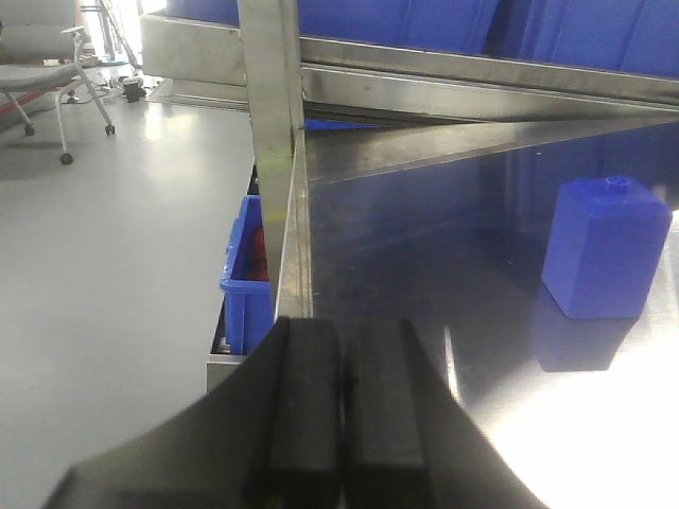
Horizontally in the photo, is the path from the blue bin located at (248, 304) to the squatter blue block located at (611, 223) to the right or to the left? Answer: right
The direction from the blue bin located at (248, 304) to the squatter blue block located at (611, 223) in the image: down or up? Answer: up
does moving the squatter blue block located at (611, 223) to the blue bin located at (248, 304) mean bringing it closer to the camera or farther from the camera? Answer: farther
